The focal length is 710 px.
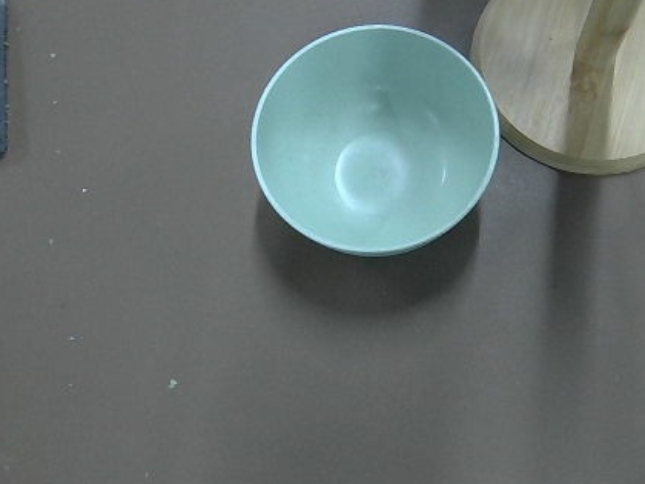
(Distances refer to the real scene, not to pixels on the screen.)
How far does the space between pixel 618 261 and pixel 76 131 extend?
0.347 m

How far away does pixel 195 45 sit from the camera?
0.478 meters

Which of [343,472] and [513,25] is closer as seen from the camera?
[343,472]

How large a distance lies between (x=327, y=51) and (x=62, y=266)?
20.7cm

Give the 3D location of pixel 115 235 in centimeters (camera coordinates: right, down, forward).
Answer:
(-12.7, -0.4, 44.5)

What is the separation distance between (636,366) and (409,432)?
0.132 metres

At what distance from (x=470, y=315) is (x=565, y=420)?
0.255ft

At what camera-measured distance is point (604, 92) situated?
1.376ft

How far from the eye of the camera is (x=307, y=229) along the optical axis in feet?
1.232

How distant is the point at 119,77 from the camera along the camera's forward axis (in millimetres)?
478

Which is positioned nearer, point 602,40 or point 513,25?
point 602,40

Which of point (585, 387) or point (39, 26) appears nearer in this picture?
point (585, 387)

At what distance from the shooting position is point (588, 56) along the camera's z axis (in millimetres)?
411

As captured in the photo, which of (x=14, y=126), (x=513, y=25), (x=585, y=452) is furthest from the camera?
(x=14, y=126)

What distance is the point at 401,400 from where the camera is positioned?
395 millimetres

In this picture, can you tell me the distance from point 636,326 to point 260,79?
27.6 centimetres

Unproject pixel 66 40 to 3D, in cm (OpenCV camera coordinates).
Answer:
(-17.0, -13.4, 49.1)

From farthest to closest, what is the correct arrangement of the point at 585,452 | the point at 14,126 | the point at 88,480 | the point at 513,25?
the point at 14,126 > the point at 513,25 > the point at 88,480 > the point at 585,452

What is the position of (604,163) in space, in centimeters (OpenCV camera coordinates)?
(16.6, -4.6, 41.1)

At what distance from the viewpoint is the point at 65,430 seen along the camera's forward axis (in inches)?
16.30

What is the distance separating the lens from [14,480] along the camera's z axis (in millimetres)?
409

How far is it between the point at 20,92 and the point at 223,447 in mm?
270

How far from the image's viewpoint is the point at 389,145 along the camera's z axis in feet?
1.404
